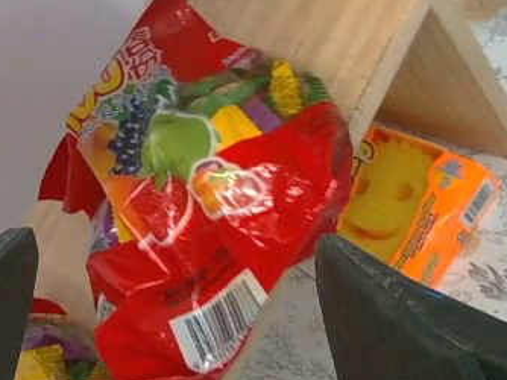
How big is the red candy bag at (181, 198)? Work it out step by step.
True span ≈ 13.5 cm
Edges: (98, 314), (281, 61)
Span in pixels = sqrt((281 - 98)^2 + (314 - 61)^2) = 312 px
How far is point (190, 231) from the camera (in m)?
0.236
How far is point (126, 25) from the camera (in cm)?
59.2
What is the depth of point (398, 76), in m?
0.382
